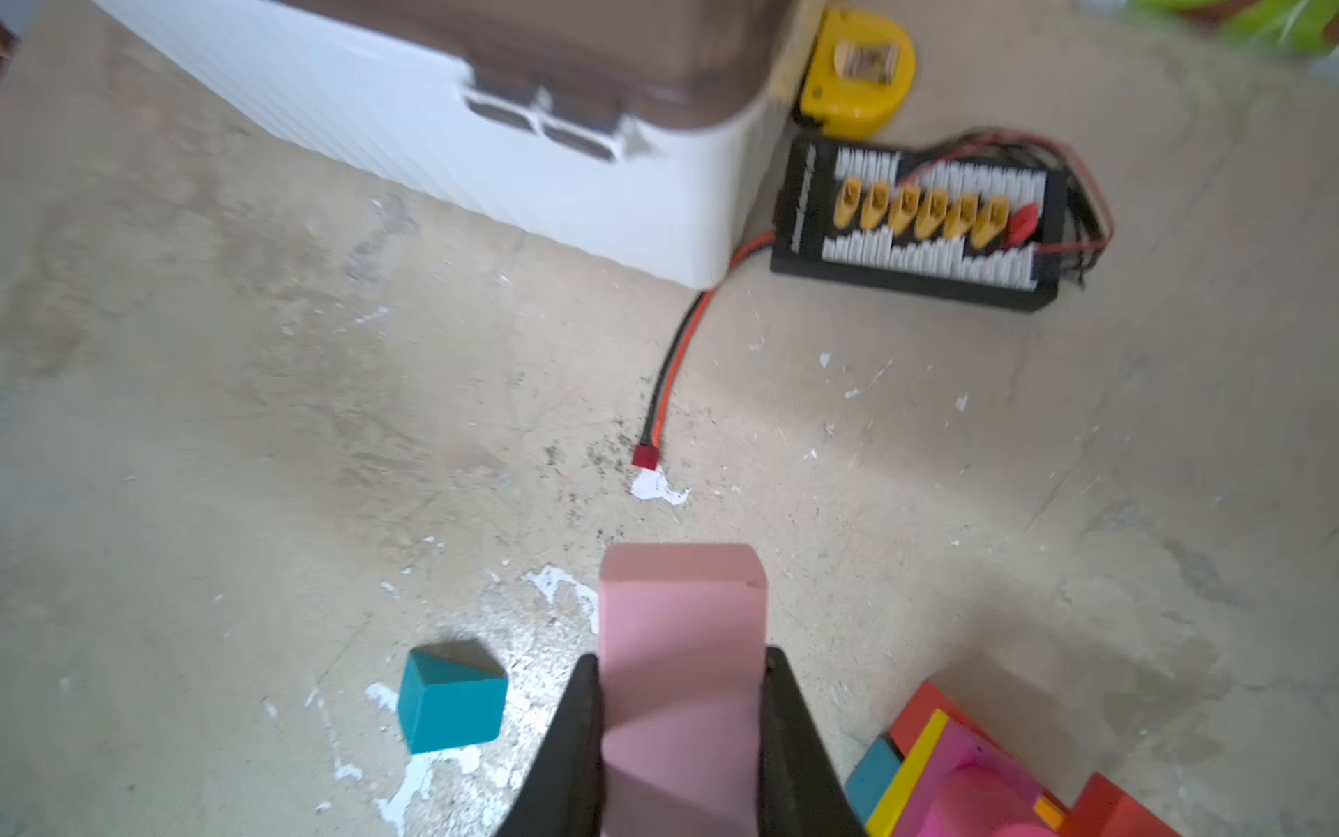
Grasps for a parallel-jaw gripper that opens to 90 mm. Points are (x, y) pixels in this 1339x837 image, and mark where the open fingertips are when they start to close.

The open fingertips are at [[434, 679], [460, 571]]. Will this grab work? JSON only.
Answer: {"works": false, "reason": "finger_hits_object"}

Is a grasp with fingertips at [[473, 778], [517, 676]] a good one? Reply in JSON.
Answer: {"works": false, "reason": "slips"}

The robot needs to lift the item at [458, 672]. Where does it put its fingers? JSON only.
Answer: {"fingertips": [[431, 755], [456, 643]]}

